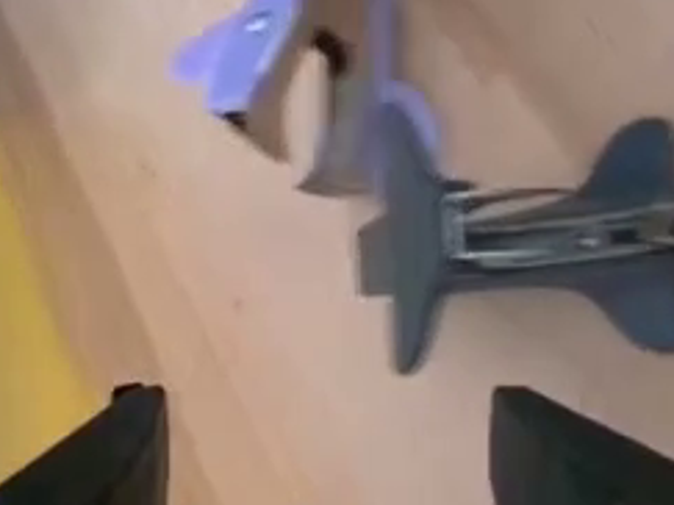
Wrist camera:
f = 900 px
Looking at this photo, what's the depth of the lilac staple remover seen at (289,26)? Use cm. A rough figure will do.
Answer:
The lilac staple remover seen at (289,26) sits about 15 cm away.
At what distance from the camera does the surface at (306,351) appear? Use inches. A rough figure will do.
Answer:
Approximately 8 in.
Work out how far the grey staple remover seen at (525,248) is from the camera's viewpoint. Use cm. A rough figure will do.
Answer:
Looks like 14 cm.
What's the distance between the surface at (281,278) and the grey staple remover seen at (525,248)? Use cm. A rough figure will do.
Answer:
About 7 cm apart.
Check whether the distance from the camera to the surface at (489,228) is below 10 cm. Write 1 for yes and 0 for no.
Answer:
0
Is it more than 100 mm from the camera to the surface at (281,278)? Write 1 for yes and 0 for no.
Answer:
1
